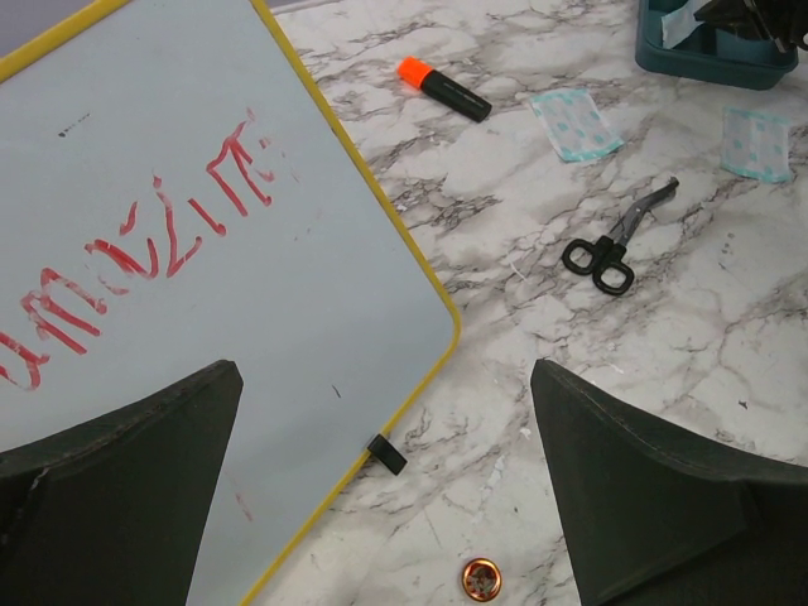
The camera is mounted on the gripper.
**Question:** Robot hand: nearer to the small copper coin at x=481, y=580 or to the teal-printed plaster packet at x=578, y=133?
**Answer:** The small copper coin.

**Question:** Along the gripper's pointing direction, would the orange-capped black marker at x=413, y=70 lie beyond a 80 centimeters advance? Reply YES or NO.
**Answer:** NO.

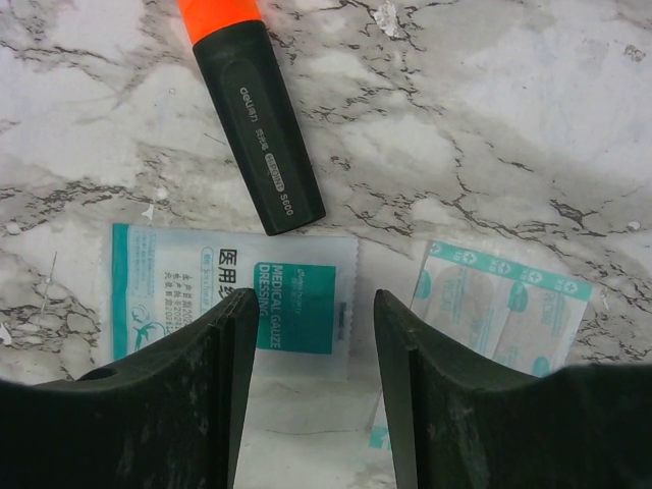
**Question:** Robot hand: nearer to the orange-capped black marker at x=231, y=45 or to the teal-printed plaster packet at x=173, y=274?
**Answer:** The teal-printed plaster packet.

